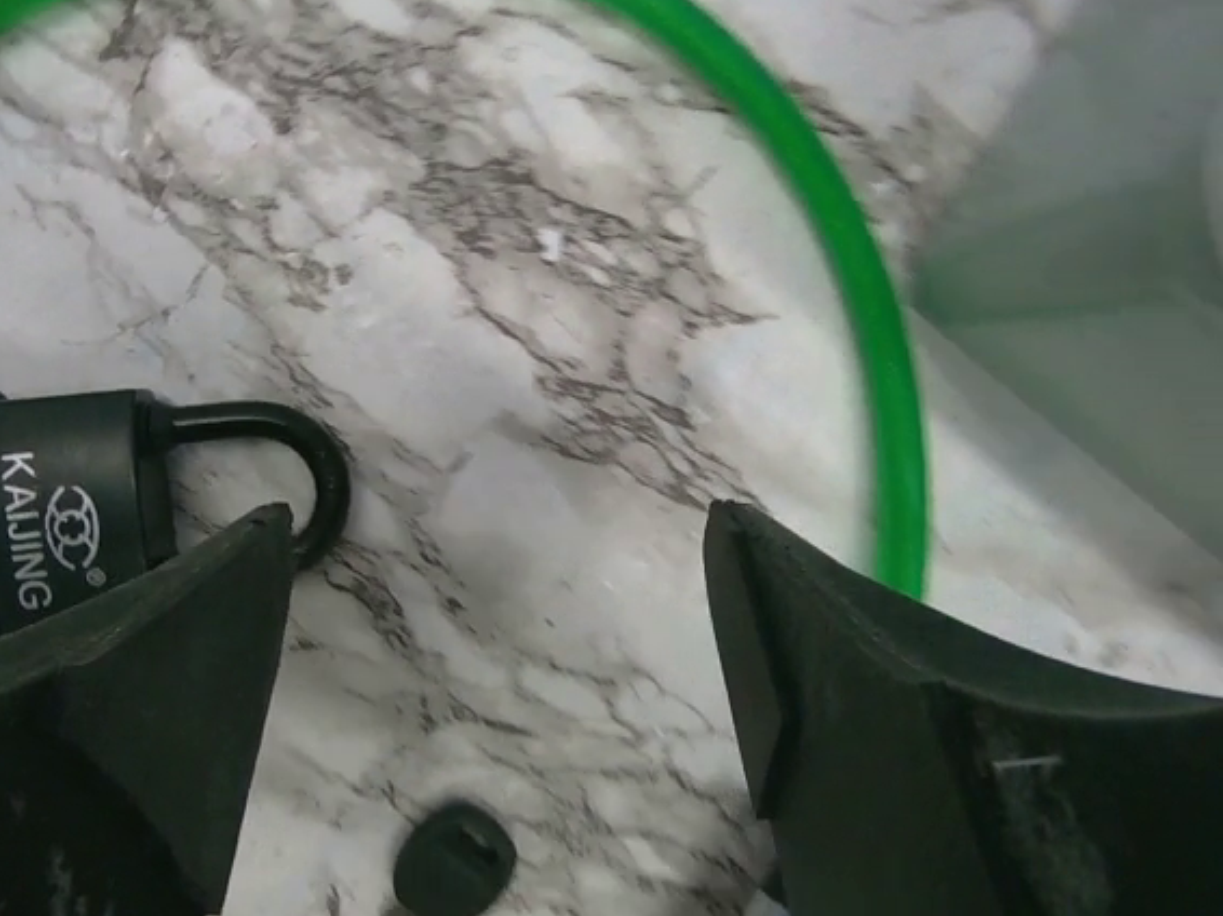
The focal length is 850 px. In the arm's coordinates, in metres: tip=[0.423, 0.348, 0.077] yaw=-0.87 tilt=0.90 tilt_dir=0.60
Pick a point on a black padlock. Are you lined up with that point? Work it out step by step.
Black padlock: at (20, 506)
Spot straight below the gripper: (486, 502)
Offset right in the image: about -0.094 m
Offset up in the image: about 0.003 m
Image right, in the arm's axes = (cos(yaw), sin(yaw)) = (cos(-0.87), sin(-0.87)) = (0.645, -0.764)
Image up, in the arm's axes = (-sin(yaw), cos(yaw)) = (0.764, 0.645)
Move = offset right * image right + offset up * image up = -0.094 * (0.645, -0.764) + 0.003 * (0.764, 0.645) = (-0.058, 0.074) m
Target = tip + move = (0.423, 0.348) + (-0.058, 0.074) = (0.365, 0.422) m
Distance to move = sqrt((-0.058)^2 + 0.074^2) = 0.094 m
Lined up (within 0.02 m)? 0.094 >= 0.02, so no
